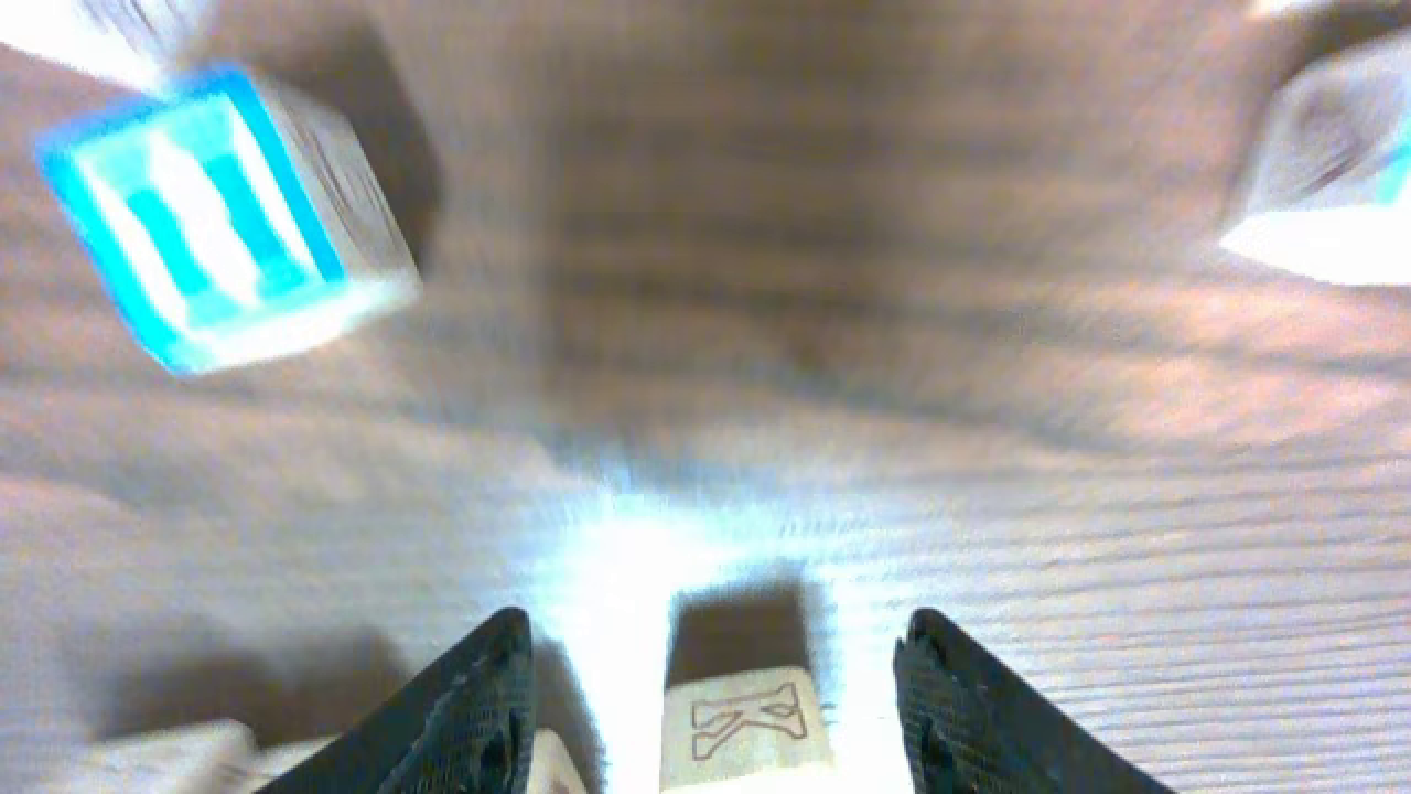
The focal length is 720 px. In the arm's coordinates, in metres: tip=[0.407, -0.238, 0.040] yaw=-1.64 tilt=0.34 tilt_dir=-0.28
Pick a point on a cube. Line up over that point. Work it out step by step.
Cube: pixel (1319, 223)
Where the gripper would land: (689, 544)
Gap right in the picture ≈ 0.103 m
Gap up in the picture ≈ 0.060 m
Picture right, in the arm's axes = (cos(yaw), sin(yaw)) = (cos(-1.64), sin(-1.64)) = (-0.069, -0.998)
Picture up, in the arm's axes = (-sin(yaw), cos(yaw)) = (0.998, -0.069)
Move = gap right * picture right + gap up * picture up = 0.103 * (-0.069, -0.998) + 0.060 * (0.998, -0.069) = (0.053, -0.107) m
Target = tip + move = (0.407, -0.238) + (0.053, -0.107) = (0.460, -0.345) m
Length of the move = sqrt(0.053^2 + (-0.107)^2) = 0.119 m
Lined up to begin with (within 0.02 m)? 0.119 >= 0.02, so no
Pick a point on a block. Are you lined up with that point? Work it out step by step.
Block: pixel (741, 724)
Where the gripper would land: (689, 544)
Gap right in the picture ≈ 0.009 m
Gap up in the picture ≈ -0.028 m
Picture right, in the arm's axes = (cos(yaw), sin(yaw)) = (cos(-1.64), sin(-1.64)) = (-0.069, -0.998)
Picture up, in the arm's axes = (-sin(yaw), cos(yaw)) = (0.998, -0.069)
Move = gap right * picture right + gap up * picture up = 0.009 * (-0.069, -0.998) + (-0.028) * (0.998, -0.069) = (-0.029, -0.007) m
Target = tip + move = (0.407, -0.238) + (-0.029, -0.007) = (0.378, -0.245) m
Length of the move = sqrt((-0.029)^2 + (-0.007)^2) = 0.030 m
Lined up (within 0.02 m)? 0.030 >= 0.02, so no
